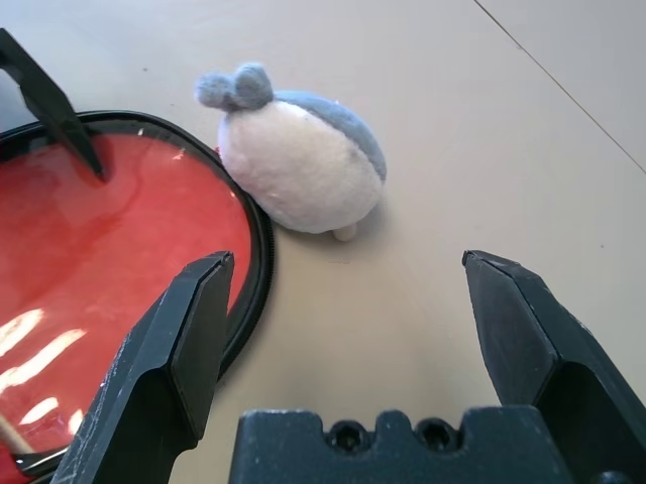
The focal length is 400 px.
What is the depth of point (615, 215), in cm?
30.5
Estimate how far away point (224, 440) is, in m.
0.188
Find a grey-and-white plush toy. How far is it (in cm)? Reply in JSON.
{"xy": [297, 150], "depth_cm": 18.5}
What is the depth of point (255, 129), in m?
0.184
